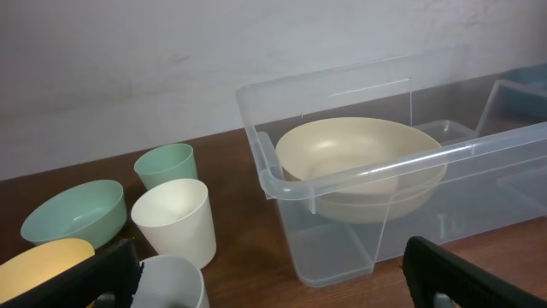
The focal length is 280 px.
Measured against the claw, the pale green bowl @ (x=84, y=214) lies left.
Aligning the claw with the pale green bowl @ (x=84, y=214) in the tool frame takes 11 inches to the left and 8 inches down.
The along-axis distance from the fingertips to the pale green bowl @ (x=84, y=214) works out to 10 inches.
